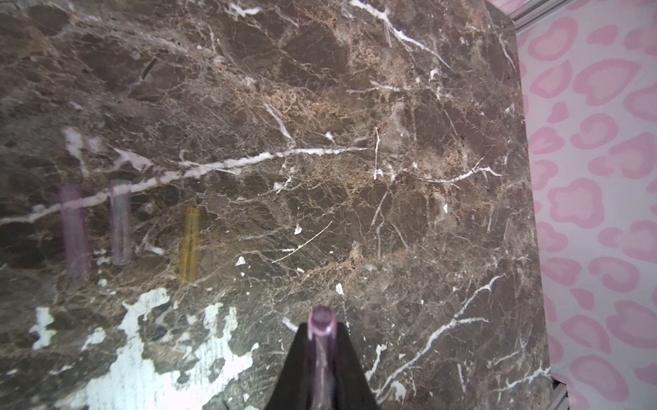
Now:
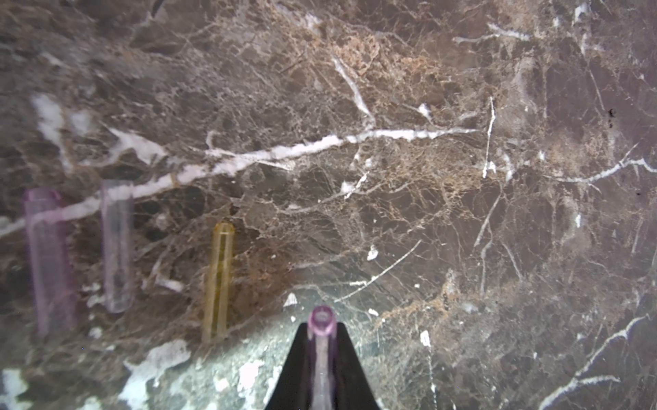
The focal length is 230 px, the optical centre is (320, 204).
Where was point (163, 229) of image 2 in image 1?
[150, 213]
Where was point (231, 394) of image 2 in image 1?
[199, 326]
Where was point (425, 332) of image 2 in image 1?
[339, 284]
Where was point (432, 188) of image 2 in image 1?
[338, 186]
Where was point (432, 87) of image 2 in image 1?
[334, 121]
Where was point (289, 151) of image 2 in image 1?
[236, 162]
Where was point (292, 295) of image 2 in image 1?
[241, 258]
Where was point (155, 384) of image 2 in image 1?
[144, 319]
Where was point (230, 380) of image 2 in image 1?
[198, 316]
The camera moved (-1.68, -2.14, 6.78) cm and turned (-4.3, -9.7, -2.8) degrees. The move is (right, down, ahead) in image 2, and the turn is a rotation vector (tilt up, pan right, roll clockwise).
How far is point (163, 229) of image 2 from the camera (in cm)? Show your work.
Match in image 1: (150, 213)
Lens distortion: small
With the camera's turn undone = (150, 213) rotated by (4.3, 9.7, 2.8) degrees = (204, 189)
Disparity in x = 204 - 163 = 41 px
Pixels from centre = 204 - 320 = -116 px
Depth = (focal length * move right - pixels from centre * move ahead) / disparity = (230 * (-1.68) - (-116) * 6.78) / 41 = (-386.4 - (-786.48)) / 41 = 400.08 / 41 = 9.8 cm
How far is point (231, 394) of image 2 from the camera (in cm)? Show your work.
Match in image 1: (199, 326)
Lens distortion: small, but non-square pixels can throw off triangulation
Depth by eye: about 10.9 cm
